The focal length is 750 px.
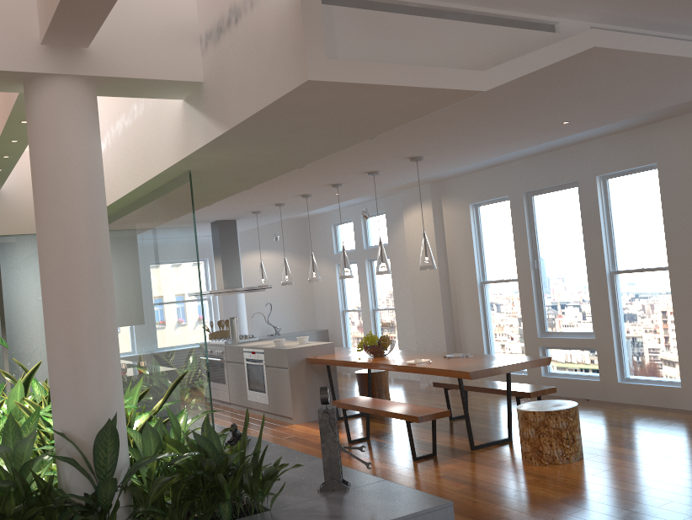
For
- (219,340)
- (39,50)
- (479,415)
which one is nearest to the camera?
(39,50)

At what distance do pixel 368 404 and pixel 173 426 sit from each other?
8.97 feet

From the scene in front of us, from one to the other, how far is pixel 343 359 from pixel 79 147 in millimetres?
4688

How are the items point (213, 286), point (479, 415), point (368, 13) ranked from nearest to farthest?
point (368, 13)
point (479, 415)
point (213, 286)

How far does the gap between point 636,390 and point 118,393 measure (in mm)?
5545

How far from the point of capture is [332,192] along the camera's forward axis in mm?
8456

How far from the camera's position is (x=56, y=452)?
3500 millimetres

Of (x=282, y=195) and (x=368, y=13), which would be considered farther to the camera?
(x=282, y=195)

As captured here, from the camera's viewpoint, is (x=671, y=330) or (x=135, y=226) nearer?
(x=135, y=226)

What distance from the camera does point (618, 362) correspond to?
299 inches

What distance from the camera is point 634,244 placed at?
7.42m

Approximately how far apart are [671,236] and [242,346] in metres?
5.15

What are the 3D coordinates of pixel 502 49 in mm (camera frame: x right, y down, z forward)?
(741, -998, 3527)

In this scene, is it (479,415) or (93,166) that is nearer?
(93,166)

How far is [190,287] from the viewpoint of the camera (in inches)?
185

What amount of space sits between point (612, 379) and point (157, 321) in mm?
4732

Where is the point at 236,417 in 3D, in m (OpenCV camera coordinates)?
(-1.32, 1.91, 9.09)

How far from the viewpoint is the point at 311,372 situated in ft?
27.5

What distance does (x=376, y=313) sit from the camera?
1167 centimetres

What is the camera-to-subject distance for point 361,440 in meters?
7.02

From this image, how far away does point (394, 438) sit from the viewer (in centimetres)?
696

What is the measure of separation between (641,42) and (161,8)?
2458 mm

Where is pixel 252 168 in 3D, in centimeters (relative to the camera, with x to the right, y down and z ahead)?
(-59, -58, 473)
